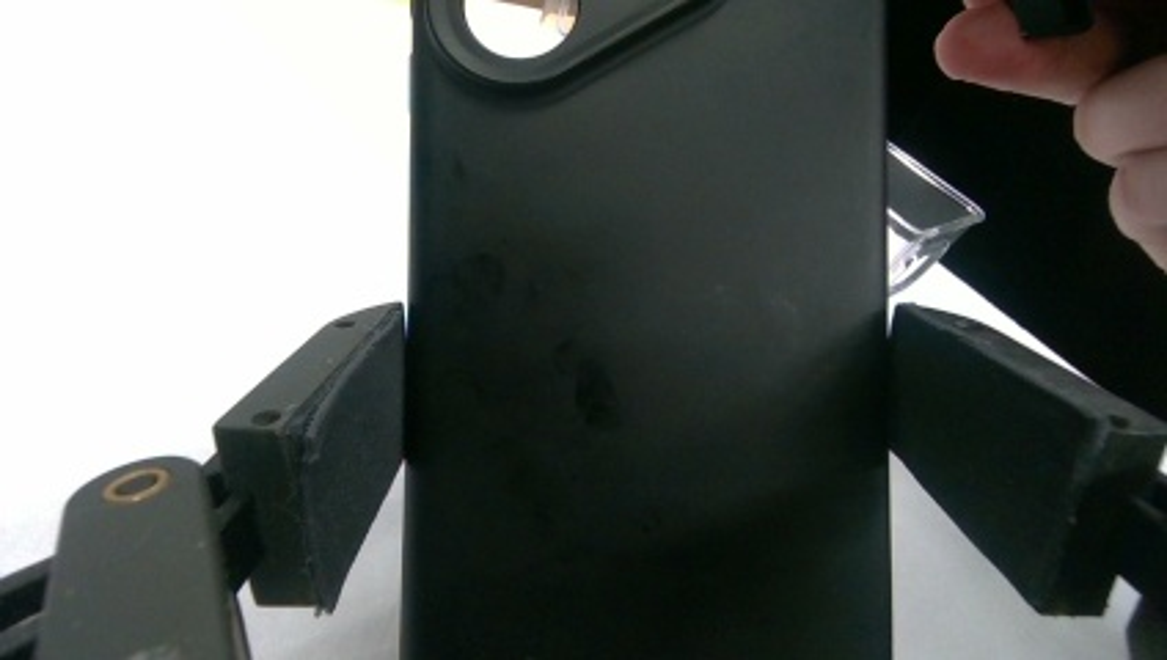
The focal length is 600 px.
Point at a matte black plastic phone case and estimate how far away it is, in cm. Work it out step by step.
Pixel: (645, 444)
Edge pixels: (411, 330), (884, 330)
Size in pixels = 884 − 411 = 473 px
Actual size ≈ 7.4 cm
Depth = focal length × actual size ÷ size in pixels = 600 × 7.4 ÷ 473 = 9.4 cm
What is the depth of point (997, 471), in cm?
7.4
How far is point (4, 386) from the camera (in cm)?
13.9
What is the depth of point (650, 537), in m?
0.089
